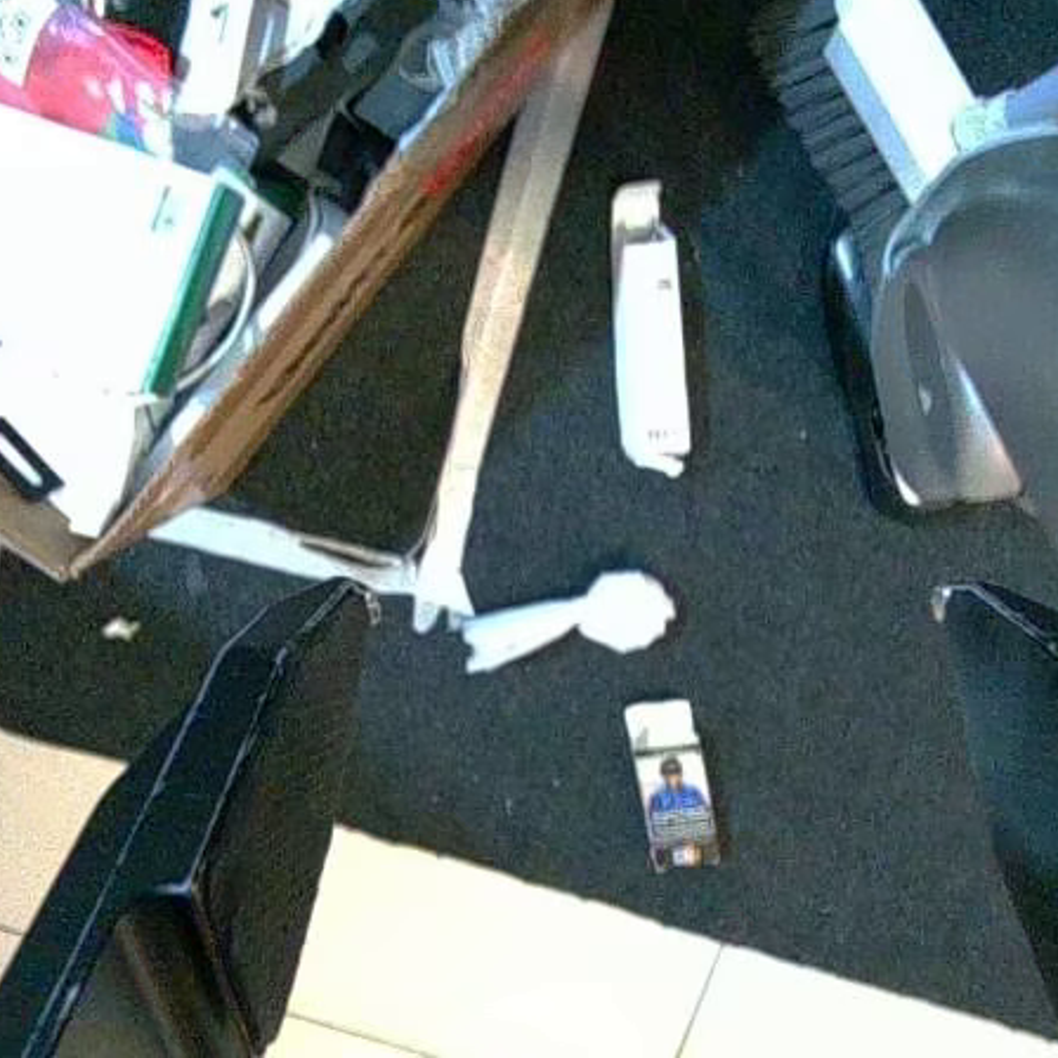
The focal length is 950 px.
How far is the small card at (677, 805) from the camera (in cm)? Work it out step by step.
Physical size ≈ 12.2 cm
Edge pixels: (658, 703), (689, 868)
Apparent size = √((689 − 658)² + (868 − 703)²) = 168 px
Distance from the camera = focal length × physical size ÷ apparent size = 950 × 12.2 ÷ 168 = 69.0 cm
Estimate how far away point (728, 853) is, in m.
0.679
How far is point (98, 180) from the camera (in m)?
0.462
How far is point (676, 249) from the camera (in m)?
0.587
